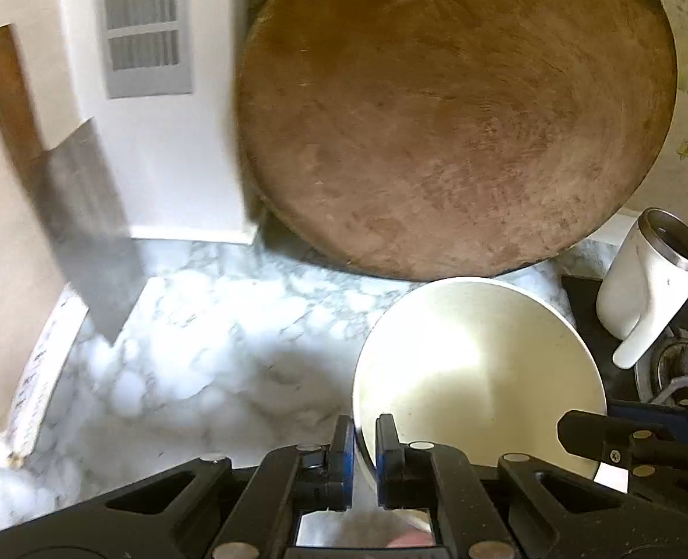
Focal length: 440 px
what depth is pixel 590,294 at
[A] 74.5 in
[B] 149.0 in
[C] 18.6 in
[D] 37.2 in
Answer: [C]
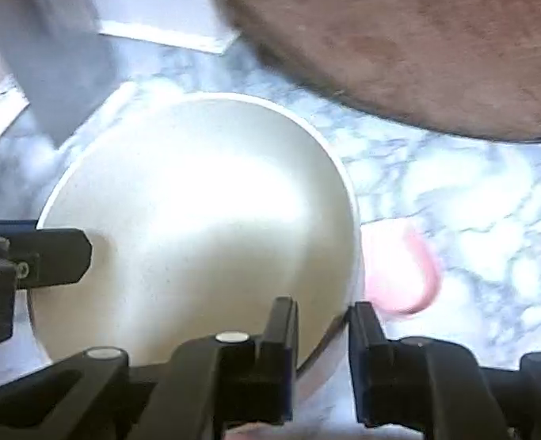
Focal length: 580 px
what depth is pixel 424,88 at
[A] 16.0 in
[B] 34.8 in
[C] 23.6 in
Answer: [A]
